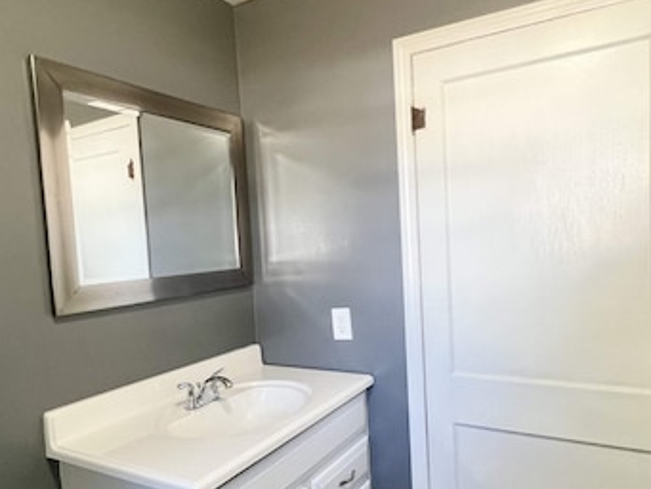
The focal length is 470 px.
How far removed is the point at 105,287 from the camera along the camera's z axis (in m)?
1.47

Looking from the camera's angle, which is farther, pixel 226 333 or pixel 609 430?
pixel 226 333

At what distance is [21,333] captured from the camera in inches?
49.9

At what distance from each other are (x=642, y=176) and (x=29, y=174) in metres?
1.75

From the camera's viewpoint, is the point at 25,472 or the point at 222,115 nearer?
the point at 25,472

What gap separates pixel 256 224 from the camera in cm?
208

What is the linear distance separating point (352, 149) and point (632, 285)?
1064 millimetres

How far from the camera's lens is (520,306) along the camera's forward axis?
1545 millimetres

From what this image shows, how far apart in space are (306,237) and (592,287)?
1.06m

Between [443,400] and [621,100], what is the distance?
3.68 feet

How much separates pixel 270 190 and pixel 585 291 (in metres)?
1.26

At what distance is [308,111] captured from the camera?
1.95 meters

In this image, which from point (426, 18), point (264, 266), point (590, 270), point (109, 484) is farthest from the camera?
point (264, 266)

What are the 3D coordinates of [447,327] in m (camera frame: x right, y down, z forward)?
(0.45, 0.31, 1.67)

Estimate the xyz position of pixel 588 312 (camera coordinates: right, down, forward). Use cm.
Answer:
(83, 22, 144)

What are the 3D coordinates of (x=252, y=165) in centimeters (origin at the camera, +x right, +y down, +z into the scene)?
(-31, -33, 209)

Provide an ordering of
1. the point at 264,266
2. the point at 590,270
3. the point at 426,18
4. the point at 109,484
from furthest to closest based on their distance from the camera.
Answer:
the point at 264,266
the point at 426,18
the point at 590,270
the point at 109,484

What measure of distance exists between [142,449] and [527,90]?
1.58 meters

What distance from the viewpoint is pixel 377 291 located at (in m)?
1.82

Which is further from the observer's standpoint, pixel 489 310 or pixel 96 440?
pixel 489 310

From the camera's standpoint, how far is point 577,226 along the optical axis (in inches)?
57.4

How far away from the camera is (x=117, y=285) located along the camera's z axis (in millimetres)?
1504

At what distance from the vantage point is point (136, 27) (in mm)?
1681
